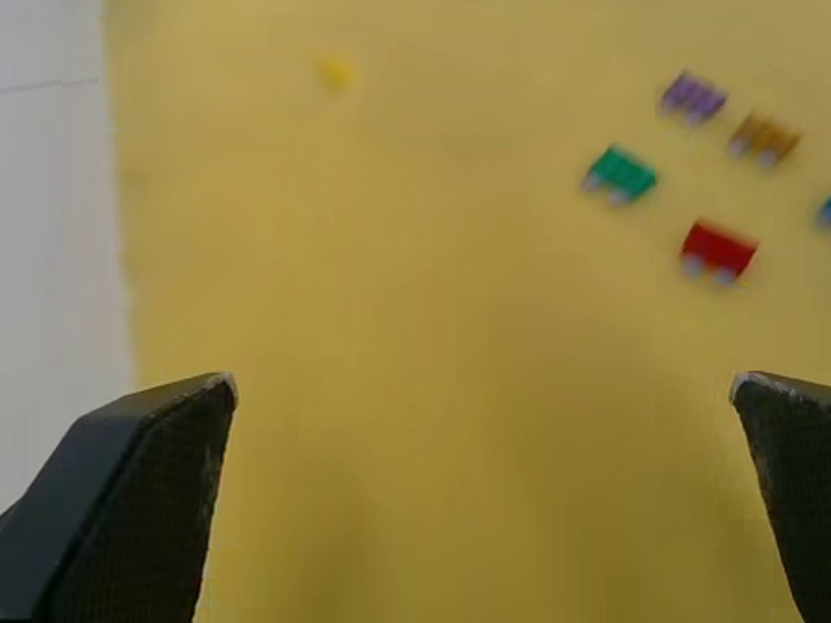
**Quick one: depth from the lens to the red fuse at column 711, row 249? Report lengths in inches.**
It's about 8.0 in away.

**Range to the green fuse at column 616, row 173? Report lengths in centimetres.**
It's about 22.4 cm away.

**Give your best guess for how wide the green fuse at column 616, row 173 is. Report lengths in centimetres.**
Somewhere near 1.8 cm.

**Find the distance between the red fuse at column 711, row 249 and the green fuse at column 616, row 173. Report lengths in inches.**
About 1.5 in.

